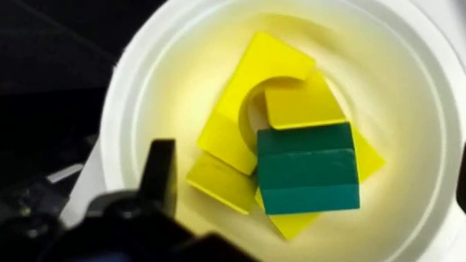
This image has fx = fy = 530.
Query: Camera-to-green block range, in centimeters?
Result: 21.9
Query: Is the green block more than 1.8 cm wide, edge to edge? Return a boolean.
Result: true
